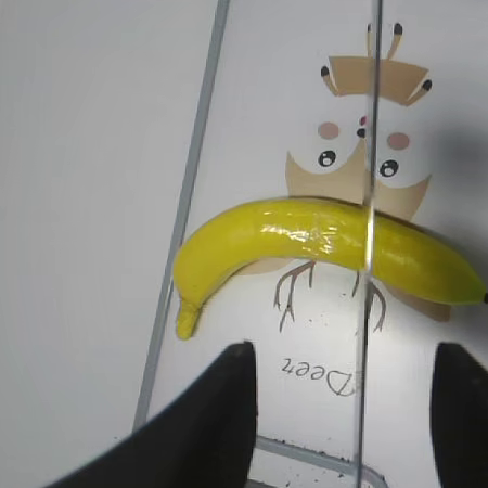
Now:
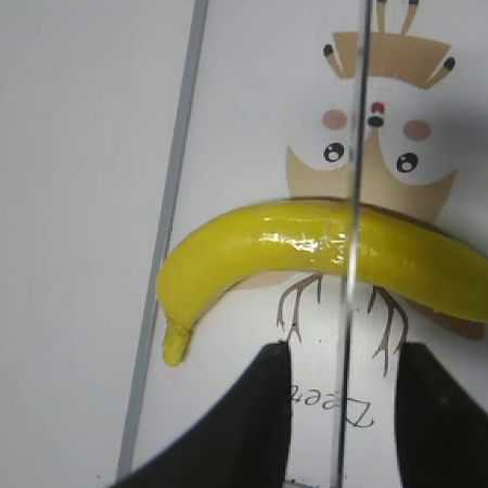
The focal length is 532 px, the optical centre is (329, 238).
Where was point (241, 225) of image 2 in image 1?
[246, 217]
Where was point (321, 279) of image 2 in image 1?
[313, 266]
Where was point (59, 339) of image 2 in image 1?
[84, 316]
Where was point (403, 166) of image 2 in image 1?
[386, 171]
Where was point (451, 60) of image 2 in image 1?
[428, 82]
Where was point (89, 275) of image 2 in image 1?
[112, 260]
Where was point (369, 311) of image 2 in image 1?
[353, 295]
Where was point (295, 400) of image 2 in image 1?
[287, 371]
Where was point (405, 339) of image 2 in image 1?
[383, 320]
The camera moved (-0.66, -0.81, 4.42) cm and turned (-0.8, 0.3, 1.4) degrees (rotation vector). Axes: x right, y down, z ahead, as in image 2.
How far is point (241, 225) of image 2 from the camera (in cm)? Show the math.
Same point in image 1: (246, 217)
Lens distortion: small
With the camera's turn undone = (246, 217) rotated by (0.8, -0.3, -1.4) degrees = (243, 212)
Disparity in y = 212 − 225 = -13 px
Pixels from centre = 212 − 238 = -26 px
Depth = (focal length × move down − pixels from centre × move ahead) / disparity = (532 × (-0.81) − (-26) × 4.42) / (-13) = (-430.92 − (-114.92)) / (-13) = -316 / (-13) = 24.3 cm
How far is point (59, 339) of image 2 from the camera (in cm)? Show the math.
Same point in image 1: (84, 316)
Lens distortion: small
With the camera's turn undone = (84, 316) rotated by (0.8, -0.3, -1.4) degrees = (83, 315)
Disparity in x = 83 − 59 = 24 px
Pixels from centre = 83 − 329 = -246 px
Depth = (focal length × move right − pixels from centre × move ahead) / disparity = (532 × (-0.66) − (-246) × 4.42) / 24 = (-351.12 − (-1087.32)) / 24 = 736.2 / 24 = 30.7 cm
